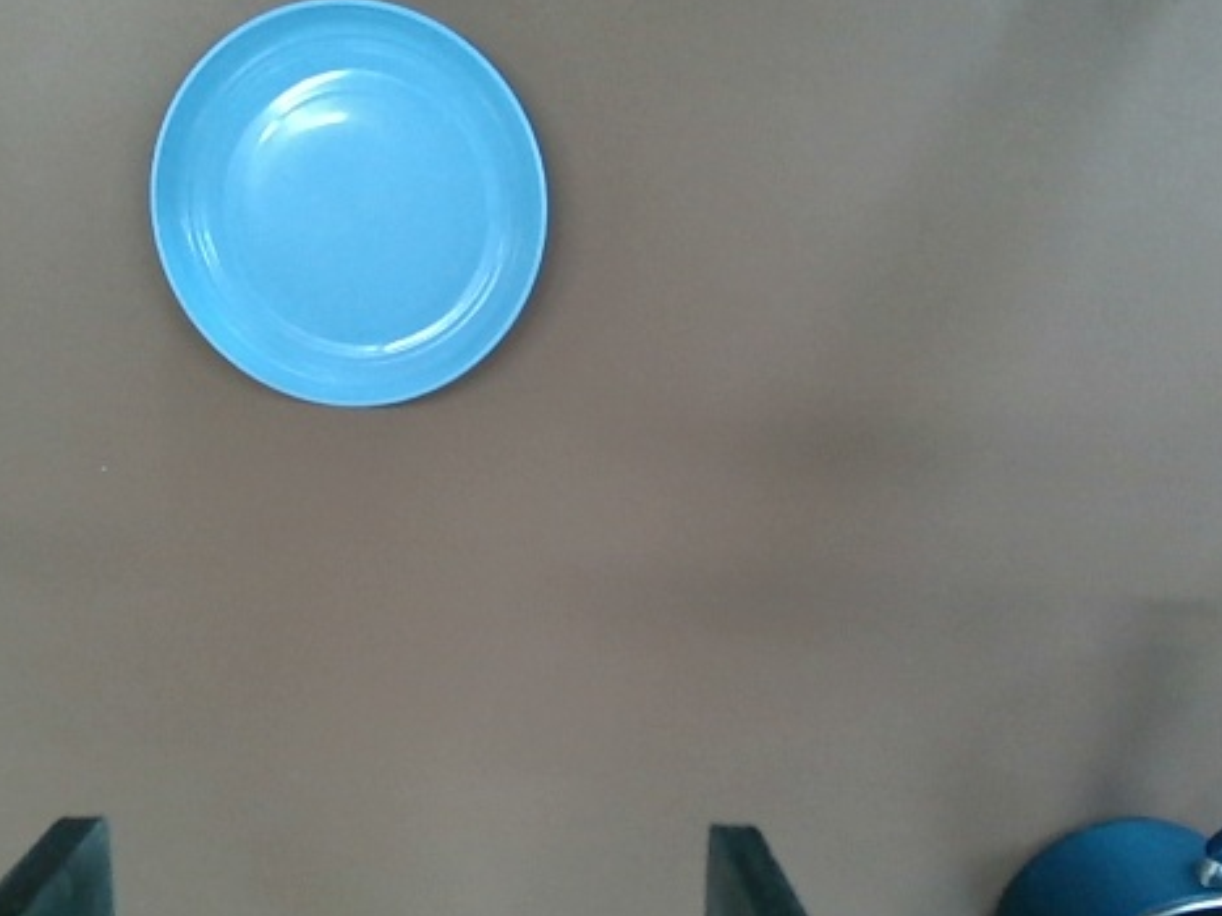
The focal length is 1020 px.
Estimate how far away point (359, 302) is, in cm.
53.8
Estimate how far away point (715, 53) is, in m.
0.51
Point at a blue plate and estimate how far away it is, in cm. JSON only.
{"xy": [349, 163], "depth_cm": 51.8}
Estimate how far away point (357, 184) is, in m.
0.52
